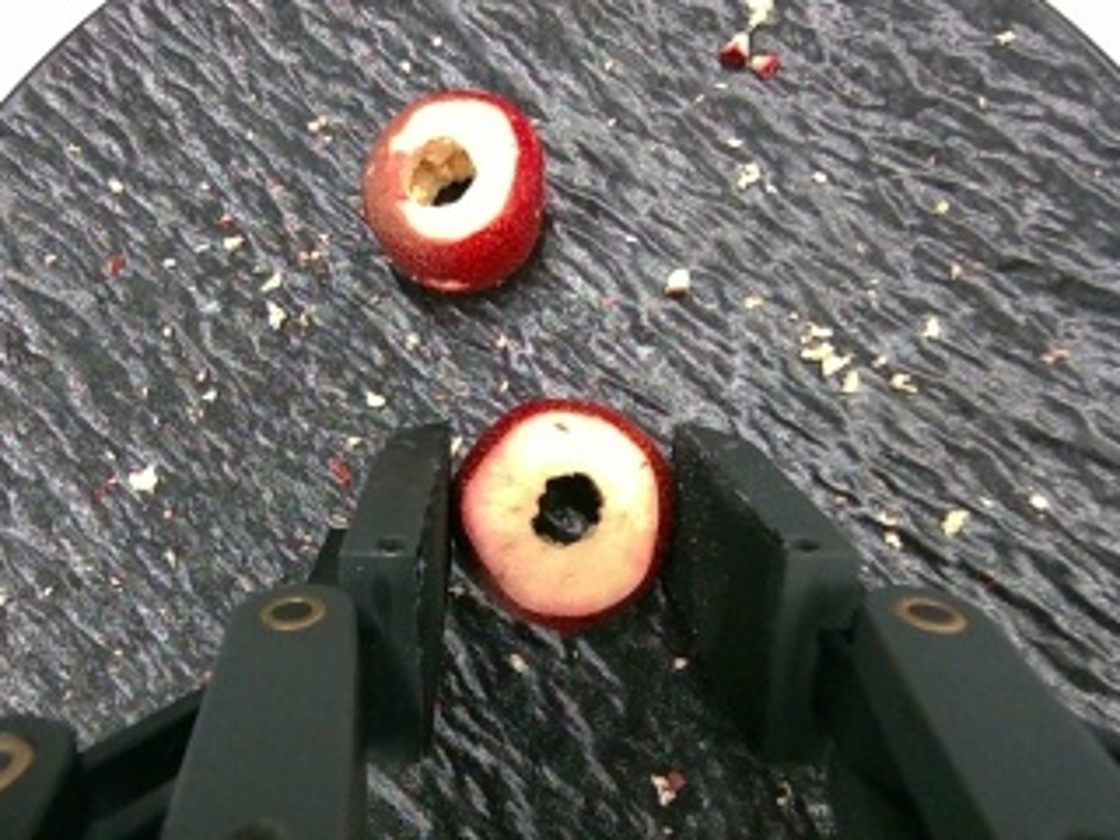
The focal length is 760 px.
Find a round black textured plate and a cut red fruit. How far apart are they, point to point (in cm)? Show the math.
Round black textured plate: at (985, 201), depth ≈ 10.8 cm
Cut red fruit: at (453, 173), depth ≈ 11.5 cm
Difference across the image ≈ 7.7 cm
Depth difference = 11.5 - 10.8 = 0.7 cm
Distance = √(difference across the image² + depth difference²) = √(7.7² + 0.7²) = 7.7 cm
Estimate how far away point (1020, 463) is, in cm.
10.3
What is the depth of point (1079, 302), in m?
0.103
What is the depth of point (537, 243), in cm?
12.4
